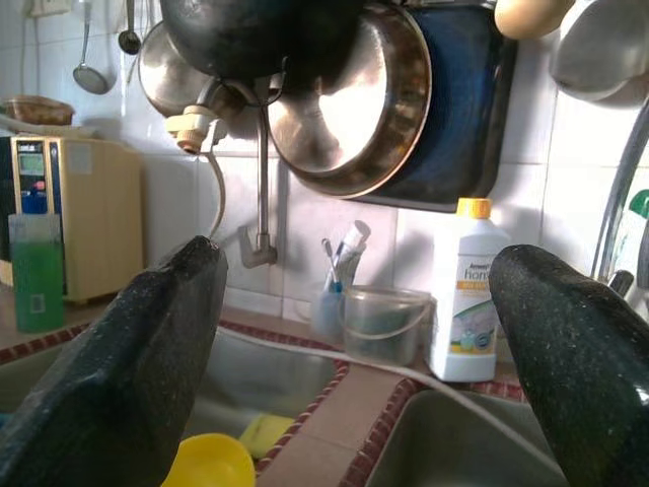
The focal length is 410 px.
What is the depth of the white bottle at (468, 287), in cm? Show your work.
True span ≈ 22.2 cm
Edge pixels: (462, 381), (475, 198)
Span in the image = √((475 − 462)² + (381 − 198)²) = 183 px
Depth = focal length × true span / span in the image = 410 × 22.2 / 183 = 49.7 cm
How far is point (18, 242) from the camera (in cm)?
56.1
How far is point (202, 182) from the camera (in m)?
0.740
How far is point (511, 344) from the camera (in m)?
0.090
